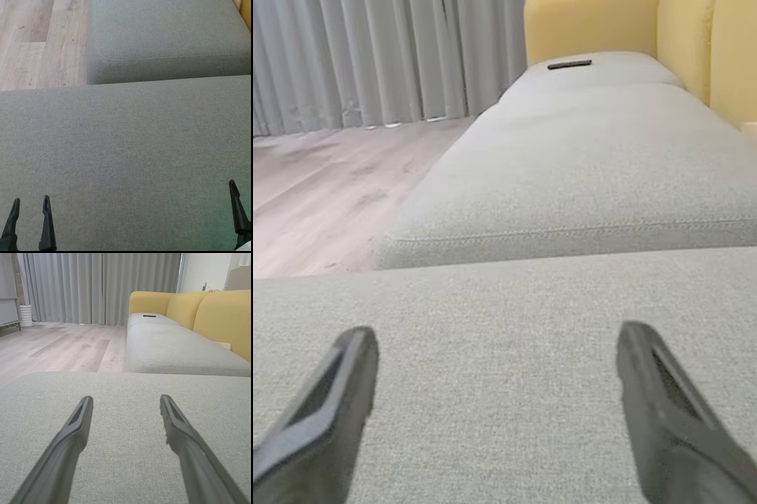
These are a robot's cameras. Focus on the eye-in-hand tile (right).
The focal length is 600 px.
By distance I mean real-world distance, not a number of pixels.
[request] how far apart point x=544, y=92 and point x=486, y=372
[reply] About 4.4 feet
[request] Please tell me the depth of point x=544, y=92 as seen from the camera.
[reply] About 5.1 feet
[request] Please tell me the depth of point x=461, y=471 as seen from the camera.
[reply] About 0.8 feet
[request] Need depth of point x=470, y=28 from the camera.
[reply] About 12.4 feet
[request] Range to point x=416, y=12?
[reply] About 12.4 feet
[request] What distance is point x=486, y=372 from the camera at?
[reply] About 1.1 feet
